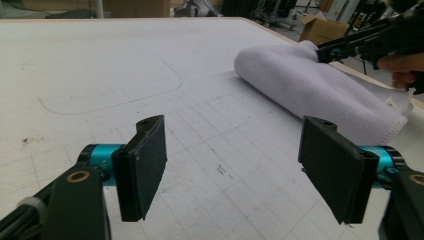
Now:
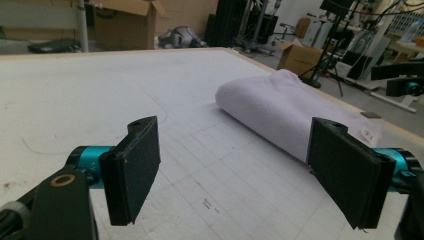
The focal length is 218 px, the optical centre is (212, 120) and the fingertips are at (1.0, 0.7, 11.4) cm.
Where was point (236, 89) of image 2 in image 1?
[255, 58]
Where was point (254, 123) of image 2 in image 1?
[273, 92]
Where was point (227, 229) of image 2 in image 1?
[241, 195]
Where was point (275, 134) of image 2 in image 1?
[295, 105]
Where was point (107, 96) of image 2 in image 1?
[121, 61]
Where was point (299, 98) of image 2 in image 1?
[322, 70]
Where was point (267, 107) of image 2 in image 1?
[288, 75]
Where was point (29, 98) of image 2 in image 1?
[45, 60]
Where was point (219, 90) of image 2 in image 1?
[237, 57]
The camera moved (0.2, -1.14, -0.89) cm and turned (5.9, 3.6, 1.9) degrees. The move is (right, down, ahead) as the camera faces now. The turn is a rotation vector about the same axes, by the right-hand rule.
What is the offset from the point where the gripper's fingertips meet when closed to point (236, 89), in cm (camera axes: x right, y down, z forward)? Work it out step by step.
Same point in image 1: (255, 58)
Lens distortion: small
Without the rotation = (255, 58) rotated by (-5.9, -3.6, -1.9) degrees = (238, 81)
Shift in y = 81 - 89 = -8 px, too small to triangulate
Depth by eye ≈ 28.8 cm
Right of the camera = (x - centre x) × depth / focal length = (236 - 212) × 28.8 / 218 = 3.2 cm
Down from the camera = (y - centre y) × depth / focal length = (89 - 120) × 28.8 / 218 = -4.1 cm
Offset = (right, down, depth) - fingertips = (3.2, -4.1, 28.8) - (1.0, 0.7, 11.4) = (2.2, -4.8, 17.4) cm
Between the fingers? no
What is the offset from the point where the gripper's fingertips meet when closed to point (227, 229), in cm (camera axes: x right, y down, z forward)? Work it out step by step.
Same point in image 1: (241, 195)
Lens distortion: small
Without the rotation = (241, 195) rotated by (-5.9, -3.6, -1.9) degrees = (231, 220)
Shift in y = 220 - 229 = -9 px, too small to triangulate
Depth by eye ≈ 16.3 cm
Right of the camera ≈ 1.2 cm
Down from the camera ≈ 8.3 cm
Offset = (right, down, depth) - fingertips = (1.2, 8.3, 16.3) - (1.0, 0.7, 11.4) = (0.2, 7.6, 4.9) cm
Between the fingers? no
